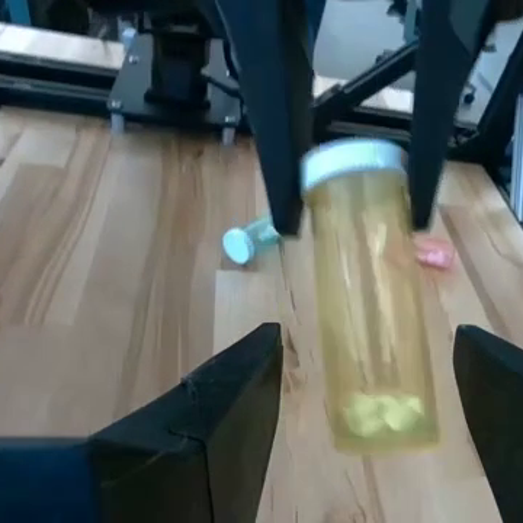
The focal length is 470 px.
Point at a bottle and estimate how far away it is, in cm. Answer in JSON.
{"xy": [371, 314], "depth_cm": 10.1}
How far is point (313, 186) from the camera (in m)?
0.110
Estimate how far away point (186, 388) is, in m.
0.072
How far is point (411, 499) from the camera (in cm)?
26.4
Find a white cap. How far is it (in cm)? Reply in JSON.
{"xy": [238, 247], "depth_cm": 35.6}
